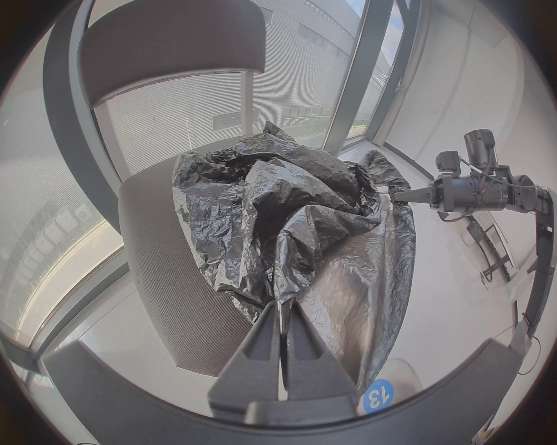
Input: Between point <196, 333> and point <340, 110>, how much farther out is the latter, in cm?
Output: About 90.8 cm
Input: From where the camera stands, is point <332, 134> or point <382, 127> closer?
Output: Point <332, 134>
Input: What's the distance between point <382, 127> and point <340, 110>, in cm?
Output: About 170.8 cm
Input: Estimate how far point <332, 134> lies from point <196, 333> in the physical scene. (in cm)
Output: About 150.4 cm
